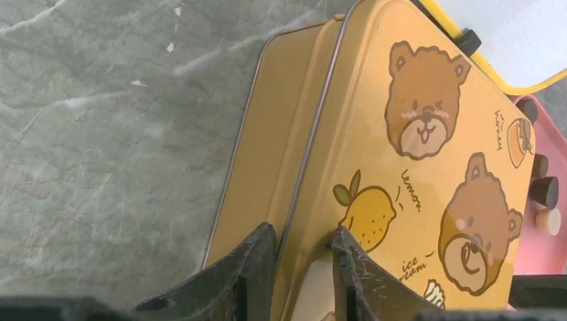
Operator: Give me the depth of the spot at <501, 182>. Report lengths in cm. Tell me briefly.
Robot: The spot at <501, 182> sits about 22.5 centimetres away.
Operator: Give me the depth of the spot at <332, 191>. Report lengths in cm. Tell me briefly.
Robot: The spot at <332, 191> sits about 14.7 centimetres away.
Operator: Give me the depth of the spot at <20, 80>. Report lengths in cm. Tell me briefly.
Robot: The spot at <20, 80> sits about 15.2 centimetres away.
Operator: Give me the depth of the spot at <490, 20>. Report lengths in cm. Tell me briefly.
Robot: The spot at <490, 20> sits about 23.0 centimetres away.
Operator: Give me the depth of the spot at <214, 79>. Report lengths in cm. Tell me briefly.
Robot: The spot at <214, 79> sits about 18.9 centimetres away.
Operator: Give me the depth of the spot at <407, 20>. Report lengths in cm. Tell me briefly.
Robot: The spot at <407, 20> sits about 16.0 centimetres away.
